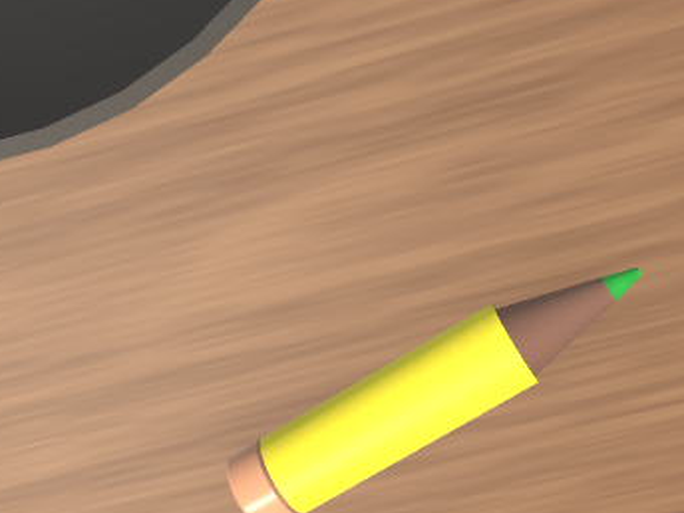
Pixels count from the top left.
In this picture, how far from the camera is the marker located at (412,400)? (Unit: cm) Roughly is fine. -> 22 cm
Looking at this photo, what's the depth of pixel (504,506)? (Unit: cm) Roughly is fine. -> 24 cm
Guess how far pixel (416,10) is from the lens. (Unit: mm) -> 212 mm
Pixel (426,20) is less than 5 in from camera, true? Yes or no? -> No
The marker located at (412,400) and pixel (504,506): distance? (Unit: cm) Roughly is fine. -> 4 cm
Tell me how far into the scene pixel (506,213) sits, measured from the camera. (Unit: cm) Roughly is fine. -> 22 cm
